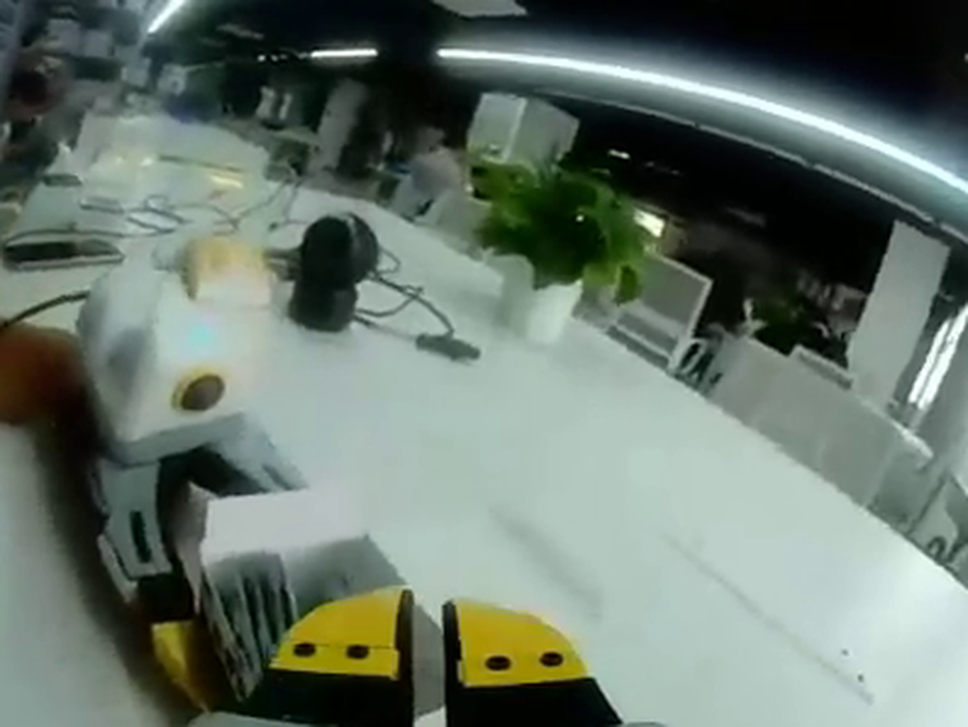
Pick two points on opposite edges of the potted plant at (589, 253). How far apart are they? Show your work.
Actual span ≈ 23.9 cm
Edge pixels: (503, 253), (642, 253)
Span in pixels = 642 - 503 = 139 px
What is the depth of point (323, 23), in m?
4.504
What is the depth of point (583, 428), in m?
0.627
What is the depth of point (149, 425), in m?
0.200
